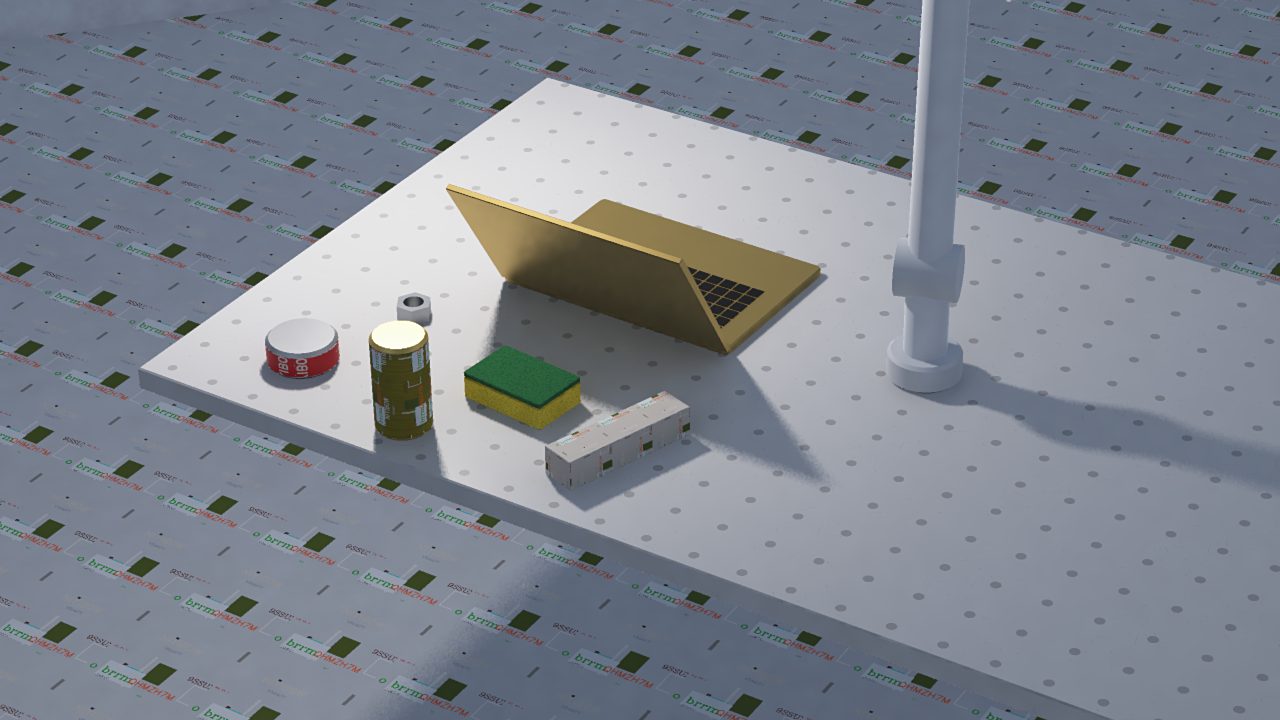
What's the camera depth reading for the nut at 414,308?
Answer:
It's 3.62 m away.
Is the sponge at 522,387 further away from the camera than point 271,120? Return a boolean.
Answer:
false
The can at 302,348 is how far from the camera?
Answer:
Its depth is about 3.52 m.
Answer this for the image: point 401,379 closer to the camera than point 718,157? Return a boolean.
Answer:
true
